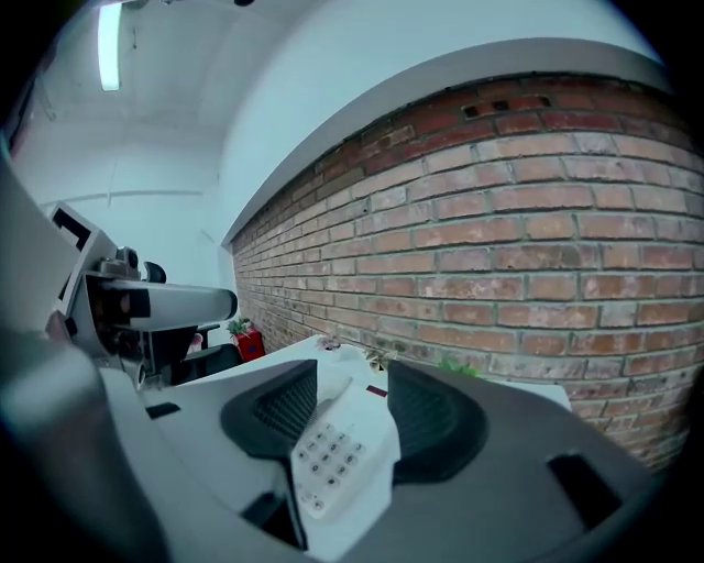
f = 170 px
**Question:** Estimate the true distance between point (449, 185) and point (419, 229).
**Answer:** 12.1 cm

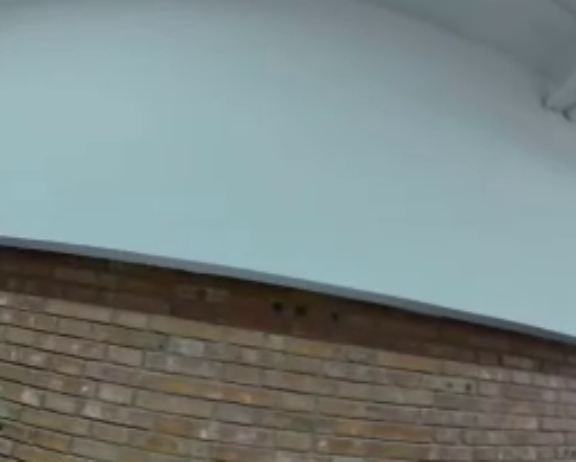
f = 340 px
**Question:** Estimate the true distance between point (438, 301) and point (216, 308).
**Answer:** 68.8 cm

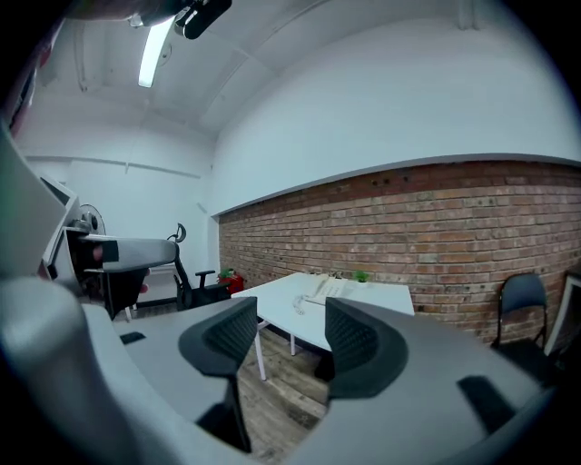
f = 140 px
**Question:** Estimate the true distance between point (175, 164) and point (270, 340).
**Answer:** 279.4 cm

